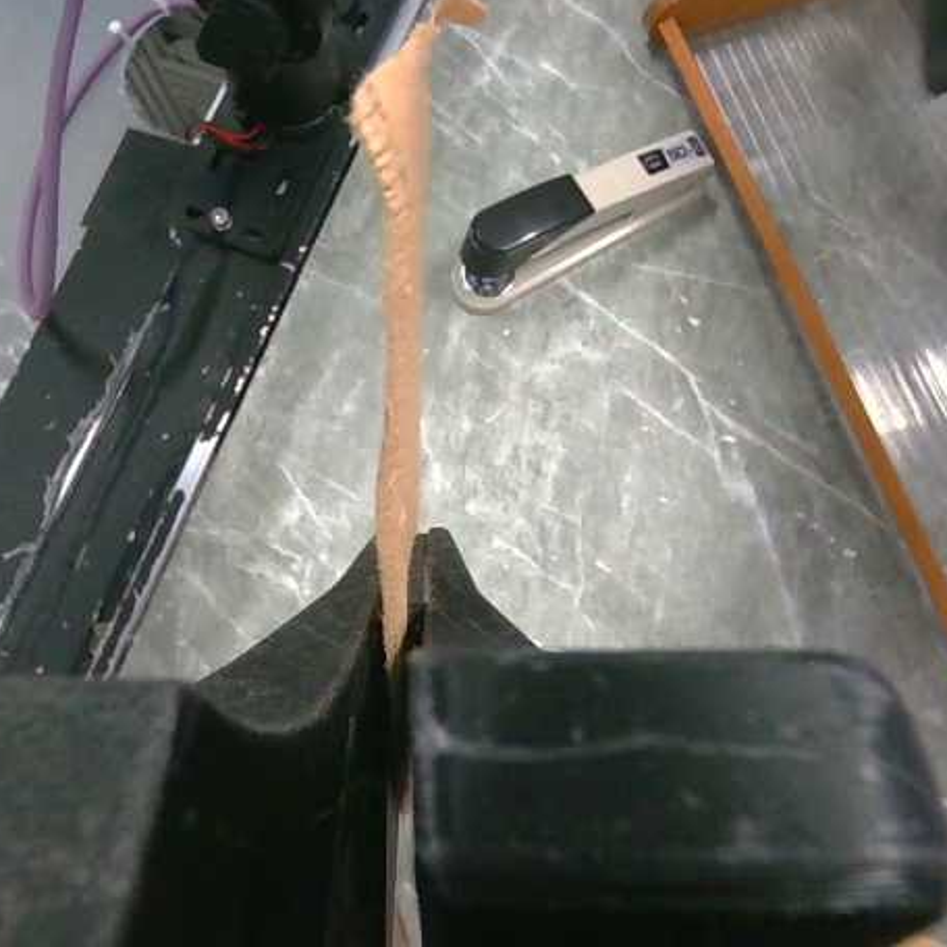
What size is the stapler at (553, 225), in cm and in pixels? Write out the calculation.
True span ≈ 15.0 cm
Edge pixels: (453, 281), (702, 144)
Apparent span = √((702 - 453)² + (281 - 144)²) = 284 px
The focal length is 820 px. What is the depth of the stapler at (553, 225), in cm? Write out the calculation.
Depth = focal length · true span / apparent span = 820 · 15.0 / 284 = 43.3 cm
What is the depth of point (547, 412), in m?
0.433
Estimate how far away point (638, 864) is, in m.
0.029
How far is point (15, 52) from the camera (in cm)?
48.2
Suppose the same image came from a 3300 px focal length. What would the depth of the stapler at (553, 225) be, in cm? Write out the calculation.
Depth = focal length · true span / apparent span = 3300 · 15.0 / 284 = 174.3 cm
